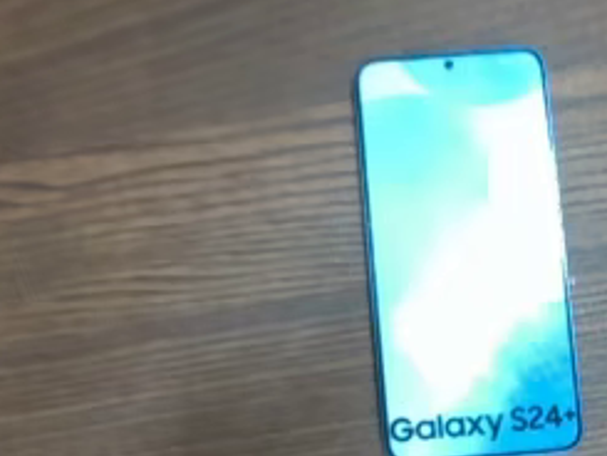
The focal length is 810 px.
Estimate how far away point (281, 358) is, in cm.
31.4
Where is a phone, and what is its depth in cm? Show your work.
Location: (476, 370)
Opposite edges: (370, 264), (563, 247)
Size in pixels = sqrt((563 - 370)^2 + (264 - 247)^2) = 194 px
Actual size: about 7.5 cm
Distance from the camera = focal length * actual size / size in pixels = 810 * 7.5 / 194 = 31.3 cm
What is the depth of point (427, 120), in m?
0.317
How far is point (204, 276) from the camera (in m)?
0.316
